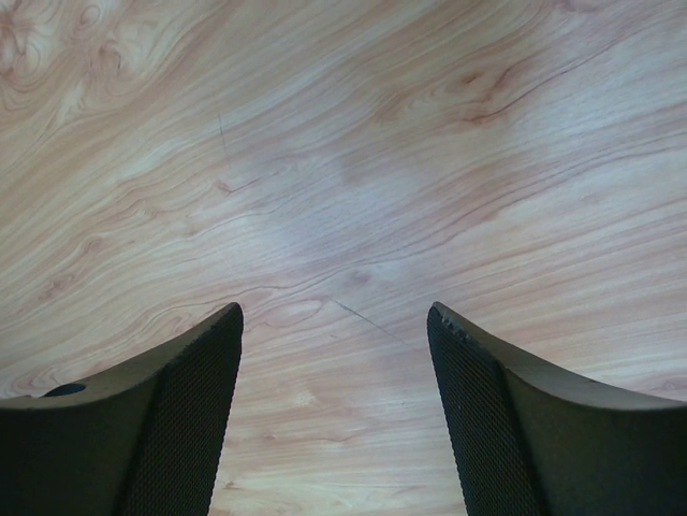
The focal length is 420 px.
Give me the depth of the surface at (663, 221).
(A) 14.2 in
(B) 9.5 in
(C) 6.4 in
=> (C)
Can you see whether the surface at (282, 94) or the surface at (263, 463) is farther from the camera?
(A) the surface at (263, 463)
(B) the surface at (282, 94)
=> (A)
Guess how far the surface at (408, 417) is from the lens.
(A) 10.5 in
(B) 5.0 in
(C) 2.4 in
(D) 22.0 in
=> (A)
Please tell me the depth of the surface at (506, 283) as seen from the camera.
(A) 7.7 in
(B) 4.0 in
=> (A)
